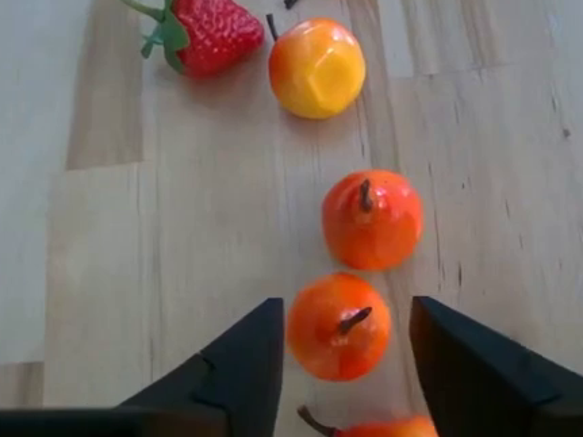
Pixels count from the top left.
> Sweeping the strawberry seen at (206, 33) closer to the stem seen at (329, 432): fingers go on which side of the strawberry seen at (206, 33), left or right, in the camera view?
left
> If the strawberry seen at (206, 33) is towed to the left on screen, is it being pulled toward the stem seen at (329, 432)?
no
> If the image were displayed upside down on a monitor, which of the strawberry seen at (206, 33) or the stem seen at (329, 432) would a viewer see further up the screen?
the stem
